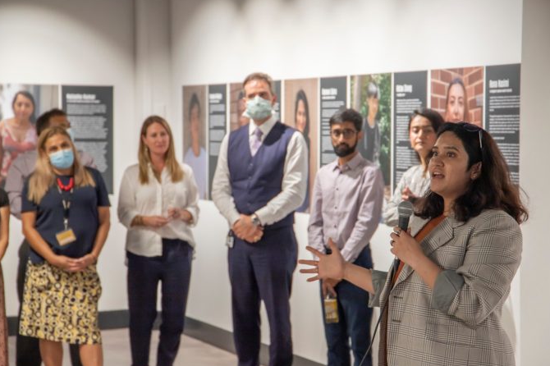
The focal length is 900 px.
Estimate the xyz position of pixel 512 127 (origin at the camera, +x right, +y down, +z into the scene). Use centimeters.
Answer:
(130, -30, 489)

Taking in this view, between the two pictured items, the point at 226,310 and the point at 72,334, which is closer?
the point at 72,334

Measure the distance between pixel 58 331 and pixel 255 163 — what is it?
5.46 feet

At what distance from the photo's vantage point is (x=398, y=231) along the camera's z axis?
124 inches

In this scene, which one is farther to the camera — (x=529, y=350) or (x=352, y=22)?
(x=352, y=22)

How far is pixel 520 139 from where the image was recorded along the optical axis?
4.86m

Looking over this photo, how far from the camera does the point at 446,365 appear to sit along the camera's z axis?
10.1 ft

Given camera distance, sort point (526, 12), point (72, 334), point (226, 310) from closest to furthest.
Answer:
point (526, 12)
point (72, 334)
point (226, 310)

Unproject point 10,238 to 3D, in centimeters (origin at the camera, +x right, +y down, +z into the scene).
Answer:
(-233, 49, 787)

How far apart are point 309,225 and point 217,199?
709 millimetres

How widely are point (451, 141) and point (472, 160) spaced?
0.10m

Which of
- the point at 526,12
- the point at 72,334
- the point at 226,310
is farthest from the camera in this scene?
the point at 226,310

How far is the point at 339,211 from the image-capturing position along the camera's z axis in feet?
18.4

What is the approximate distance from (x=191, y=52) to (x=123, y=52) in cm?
73

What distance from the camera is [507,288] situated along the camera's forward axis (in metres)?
3.05

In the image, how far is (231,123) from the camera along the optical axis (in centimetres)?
753

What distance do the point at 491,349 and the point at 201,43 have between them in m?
5.44

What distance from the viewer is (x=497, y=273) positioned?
2981 millimetres

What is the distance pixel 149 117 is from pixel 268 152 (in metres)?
0.96

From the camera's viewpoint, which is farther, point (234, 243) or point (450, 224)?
point (234, 243)

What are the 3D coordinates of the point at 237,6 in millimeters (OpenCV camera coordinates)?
(-311, -1464, 7454)

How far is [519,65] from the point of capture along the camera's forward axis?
190 inches

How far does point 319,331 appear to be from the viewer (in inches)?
255
